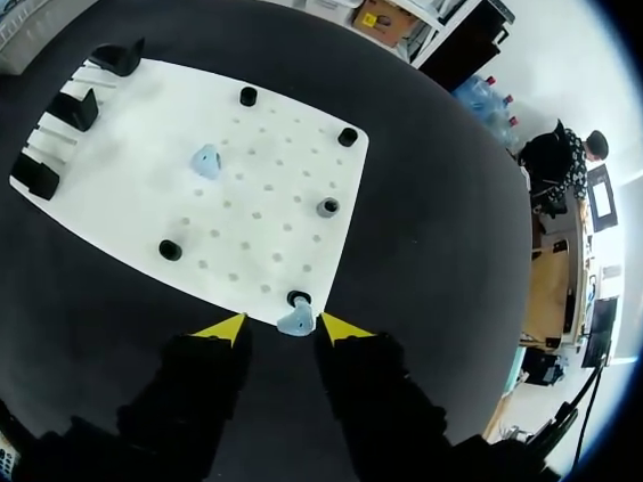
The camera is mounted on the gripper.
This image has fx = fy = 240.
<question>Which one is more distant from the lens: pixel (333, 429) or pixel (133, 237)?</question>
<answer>pixel (333, 429)</answer>
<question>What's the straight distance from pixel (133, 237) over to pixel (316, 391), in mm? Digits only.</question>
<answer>157</answer>
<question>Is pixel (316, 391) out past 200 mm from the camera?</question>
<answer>No.</answer>
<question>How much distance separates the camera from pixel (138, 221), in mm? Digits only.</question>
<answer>115</answer>
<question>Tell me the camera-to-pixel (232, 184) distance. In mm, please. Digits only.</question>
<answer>140</answer>
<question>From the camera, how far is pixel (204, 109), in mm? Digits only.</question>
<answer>139</answer>
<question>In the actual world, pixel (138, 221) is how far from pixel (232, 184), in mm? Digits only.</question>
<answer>65</answer>
